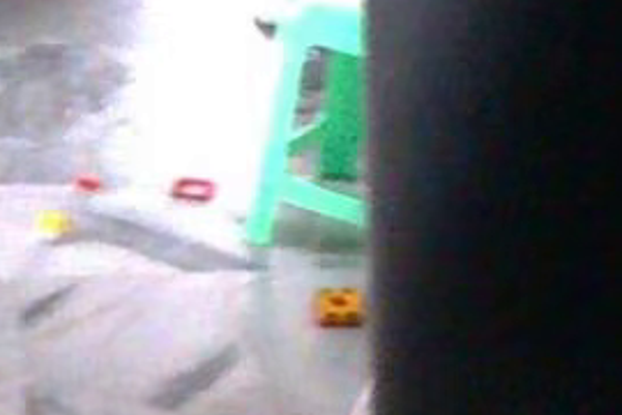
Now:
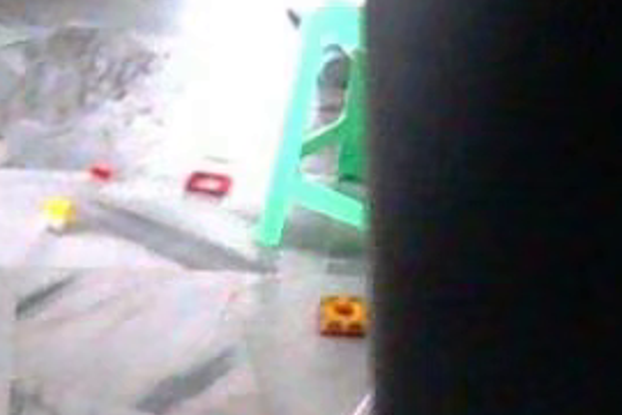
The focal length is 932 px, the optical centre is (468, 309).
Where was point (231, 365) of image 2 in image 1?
[235, 359]
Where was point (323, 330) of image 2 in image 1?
[321, 322]
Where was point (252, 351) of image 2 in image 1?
[254, 345]
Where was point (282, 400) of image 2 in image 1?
[288, 389]
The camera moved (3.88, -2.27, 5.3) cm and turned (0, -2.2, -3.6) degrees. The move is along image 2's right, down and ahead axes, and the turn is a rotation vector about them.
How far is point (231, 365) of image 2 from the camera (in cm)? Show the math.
In image 1: (235, 359)
Lens distortion: small
With the camera's turn undone = (235, 359) rotated by (0, 2.2, 3.6) degrees = (270, 345)
Parallax in x = 270 - 231 = 39 px
Pixels from centre = 270 - 468 = -198 px
Depth = (focal length * move right - pixels from centre * move ahead) / parallax = (932 * 3.88 - (-198) * 5.3) / 39 = (3616.16 - (-1049.4)) / 39 = 4665.56 / 39 = 119.6 cm
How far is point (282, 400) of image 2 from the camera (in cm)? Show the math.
In image 1: (288, 389)
Lens distortion: small
With the camera's turn undone = (288, 389) rotated by (0, 2.2, 3.6) degrees = (320, 378)
Parallax in x = 320 - 282 = 38 px
Pixels from centre = 320 - 468 = -148 px
Depth = (focal length * move right - pixels from centre * move ahead) / parallax = (932 * 3.88 - (-148) * 5.3) / 38 = (3616.16 - (-784.4)) / 38 = 4400.56 / 38 = 115.8 cm
